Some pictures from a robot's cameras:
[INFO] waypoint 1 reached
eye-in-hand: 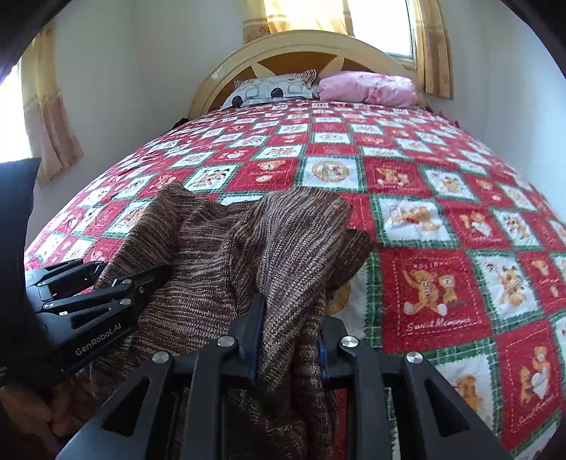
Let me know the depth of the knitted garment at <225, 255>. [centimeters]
13.5 centimetres

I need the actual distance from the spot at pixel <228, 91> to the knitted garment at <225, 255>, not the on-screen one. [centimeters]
175.9 centimetres

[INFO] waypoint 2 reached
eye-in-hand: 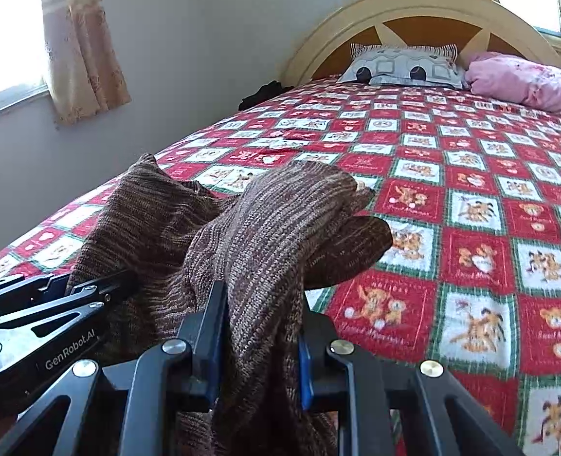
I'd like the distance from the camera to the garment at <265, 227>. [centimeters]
11.6 centimetres

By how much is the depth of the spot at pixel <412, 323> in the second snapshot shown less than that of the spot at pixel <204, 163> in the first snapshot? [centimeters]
14.7 centimetres

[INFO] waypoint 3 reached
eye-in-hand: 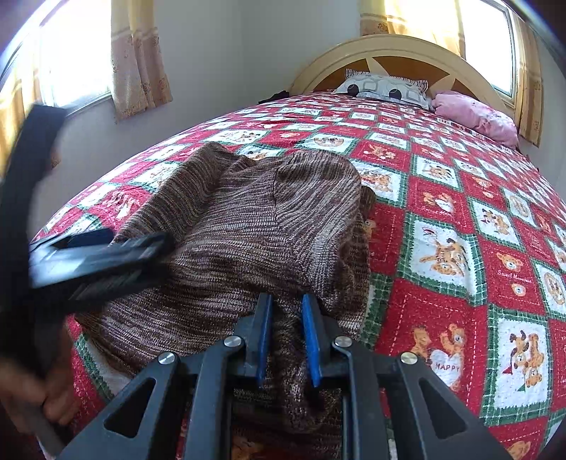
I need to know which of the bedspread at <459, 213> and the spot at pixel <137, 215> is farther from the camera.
the bedspread at <459, 213>

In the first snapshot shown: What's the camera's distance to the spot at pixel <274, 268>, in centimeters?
11.1 centimetres

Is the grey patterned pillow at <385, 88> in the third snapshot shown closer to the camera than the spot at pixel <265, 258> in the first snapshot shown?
nope

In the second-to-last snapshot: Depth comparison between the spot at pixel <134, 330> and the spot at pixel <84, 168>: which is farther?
the spot at pixel <84, 168>

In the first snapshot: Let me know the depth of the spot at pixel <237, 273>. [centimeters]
12.9 centimetres

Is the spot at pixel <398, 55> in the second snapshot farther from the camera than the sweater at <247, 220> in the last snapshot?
yep

